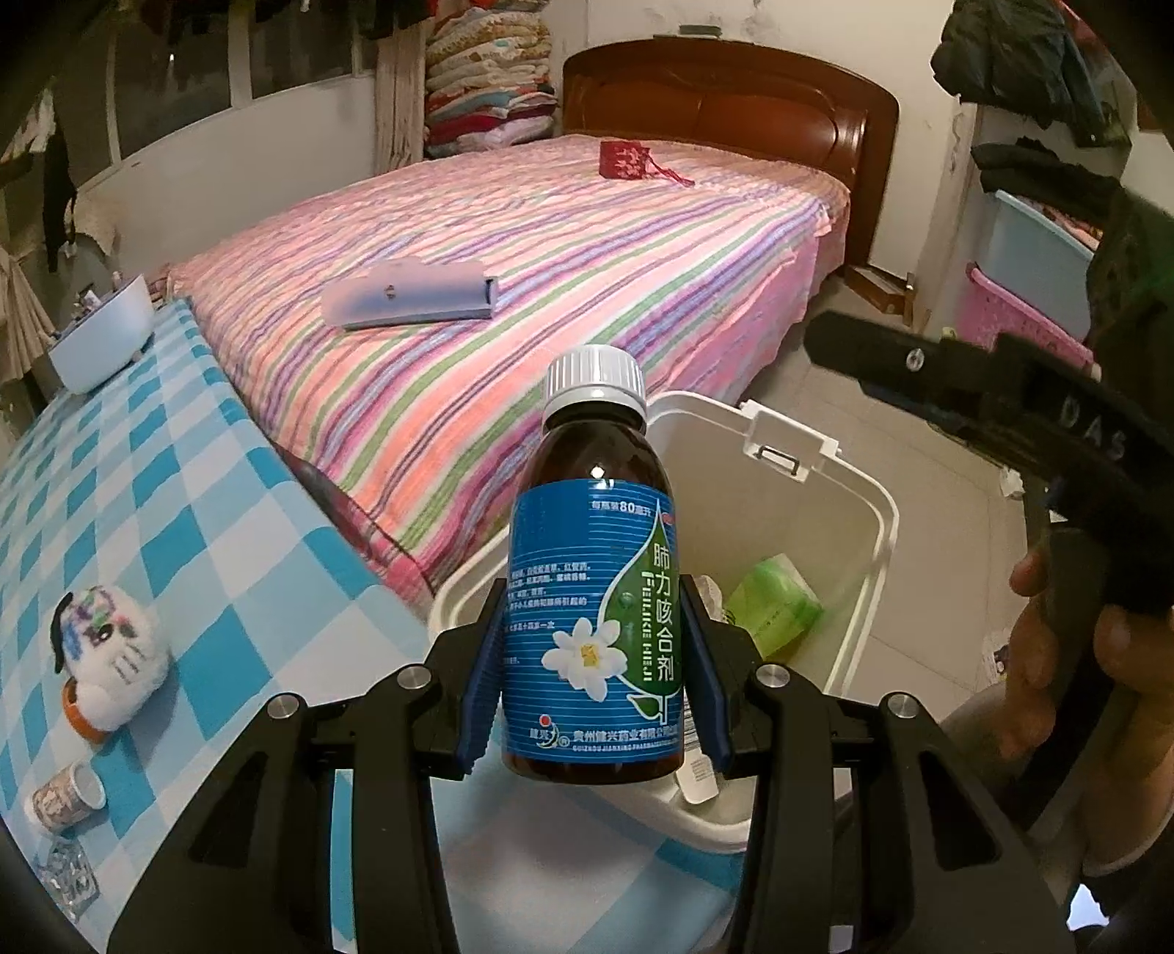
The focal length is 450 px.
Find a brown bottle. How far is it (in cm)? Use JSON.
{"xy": [594, 588], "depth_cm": 9.0}
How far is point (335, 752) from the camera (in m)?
0.061
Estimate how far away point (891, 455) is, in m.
0.904
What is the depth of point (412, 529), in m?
0.256
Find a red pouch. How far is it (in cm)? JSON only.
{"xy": [627, 158], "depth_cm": 83.0}
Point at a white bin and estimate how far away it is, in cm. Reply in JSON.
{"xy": [866, 529], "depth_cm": 23.0}
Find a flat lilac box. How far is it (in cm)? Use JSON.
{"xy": [411, 298], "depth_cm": 32.4}
